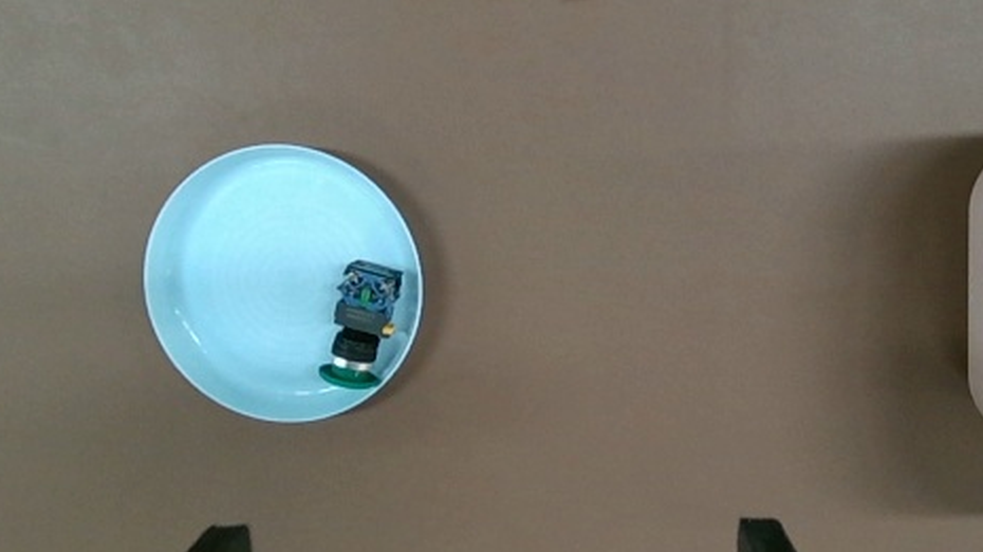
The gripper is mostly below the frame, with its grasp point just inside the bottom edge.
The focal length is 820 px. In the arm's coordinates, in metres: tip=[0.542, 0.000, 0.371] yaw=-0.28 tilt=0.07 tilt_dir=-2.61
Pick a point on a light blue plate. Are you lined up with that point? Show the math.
Light blue plate: at (256, 237)
Where the gripper would land: (564, 241)
Error right in the picture ≈ -0.205 m
Error up in the picture ≈ 0.004 m
Picture right, in the arm's axes = (cos(yaw), sin(yaw)) = (cos(-0.28), sin(-0.28)) = (0.961, -0.276)
Picture up, in the arm's axes = (-sin(yaw), cos(yaw)) = (0.276, 0.961)
Move = error right × picture right + error up × picture up = -0.205 × (0.961, -0.276) + 0.004 × (0.276, 0.961) = (-0.196, 0.060) m
Target = tip + move = (0.542, 0.000) + (-0.196, 0.060) = (0.346, 0.060) m
Length of the move = √((-0.196)² + 0.060²) = 0.205 m
Lined up (within 0.02 m)? 0.205 ≥ 0.02, so no
